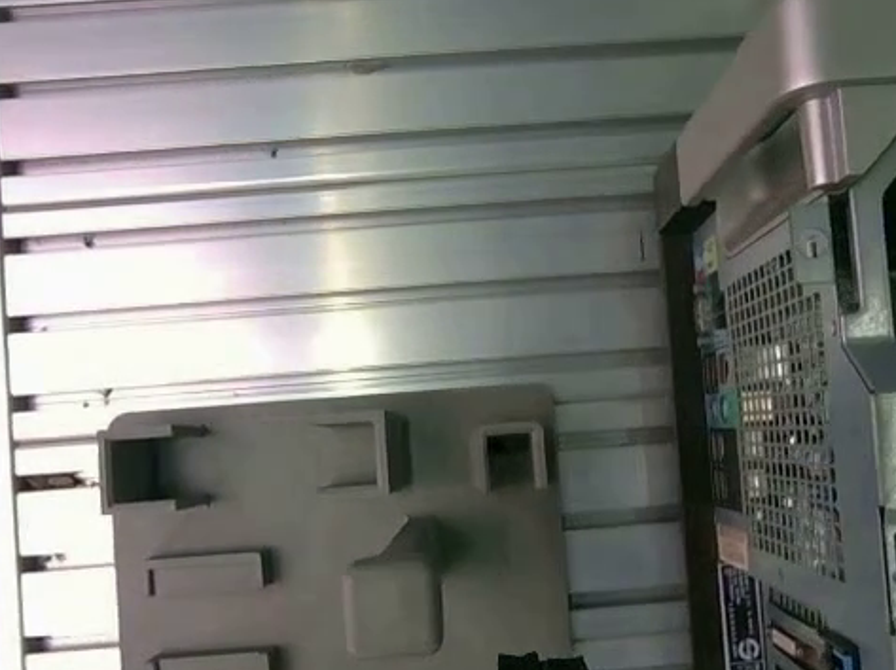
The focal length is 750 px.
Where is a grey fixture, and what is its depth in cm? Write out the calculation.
Location: (264, 508)
Edge pixels: (119, 628), (568, 589)
Span in pixels = √((568 − 119)² + (628 − 589)²) = 451 px
Physical span ≈ 21.8 cm
Distance from the camera = focal length × physical span ÷ span in pixels = 750 × 21.8 ÷ 451 = 36.3 cm
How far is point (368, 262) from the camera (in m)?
0.38
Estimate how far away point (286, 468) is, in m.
0.36
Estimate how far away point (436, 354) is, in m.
0.38
